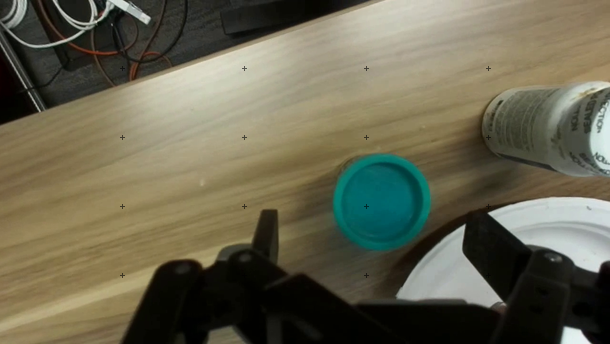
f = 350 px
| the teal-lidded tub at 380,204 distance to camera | 18 centimetres |
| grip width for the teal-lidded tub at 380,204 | 5 centimetres |
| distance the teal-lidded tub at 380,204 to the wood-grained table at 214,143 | 11 centimetres |
